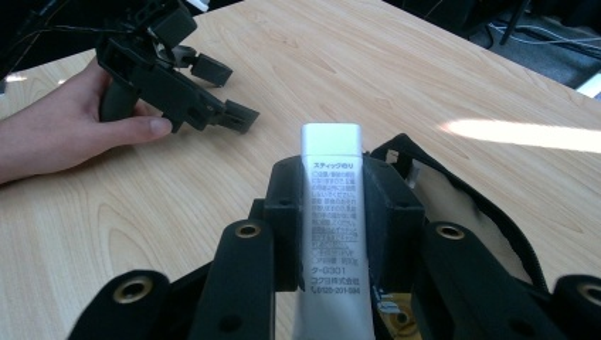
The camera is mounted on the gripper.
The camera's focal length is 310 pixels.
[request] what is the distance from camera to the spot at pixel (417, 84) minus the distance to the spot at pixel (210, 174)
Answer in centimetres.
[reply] About 8.5 centimetres.
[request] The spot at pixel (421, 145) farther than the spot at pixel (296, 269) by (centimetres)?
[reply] About 21.6 centimetres.
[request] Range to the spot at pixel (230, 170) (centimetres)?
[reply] About 27.4 centimetres.
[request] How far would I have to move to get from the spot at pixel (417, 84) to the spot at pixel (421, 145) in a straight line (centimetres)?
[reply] About 9.9 centimetres.
